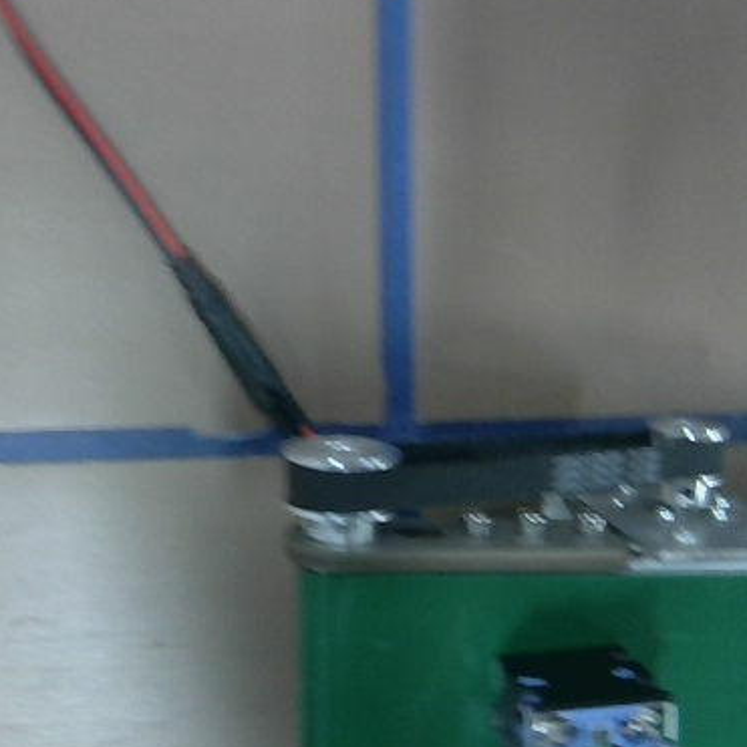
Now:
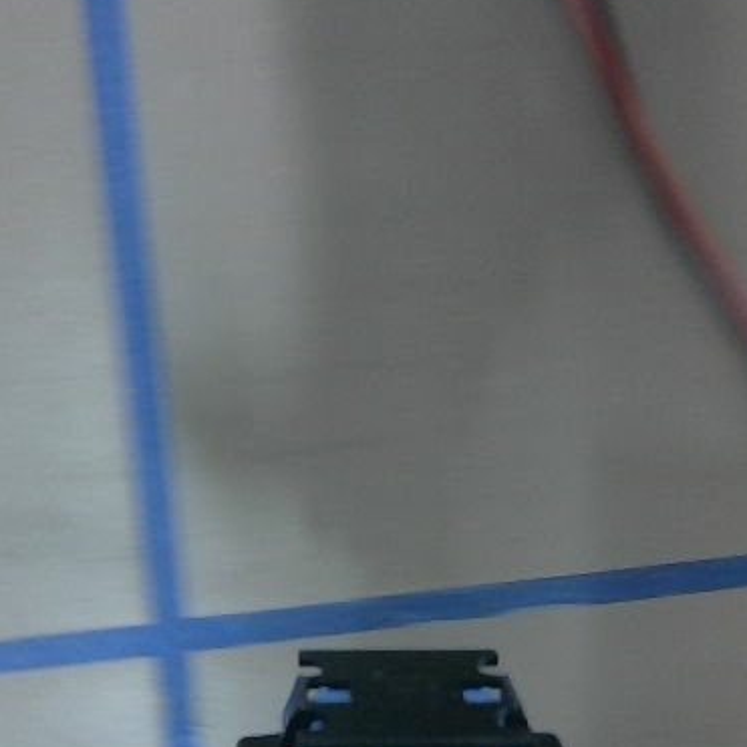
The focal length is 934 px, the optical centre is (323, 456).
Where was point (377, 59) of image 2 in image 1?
out of view
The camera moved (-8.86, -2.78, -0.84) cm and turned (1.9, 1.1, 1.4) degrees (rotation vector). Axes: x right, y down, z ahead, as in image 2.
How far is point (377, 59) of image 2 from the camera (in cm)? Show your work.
In image 1: out of view, so can't triangulate
Depth by eye ≈ 25.7 cm
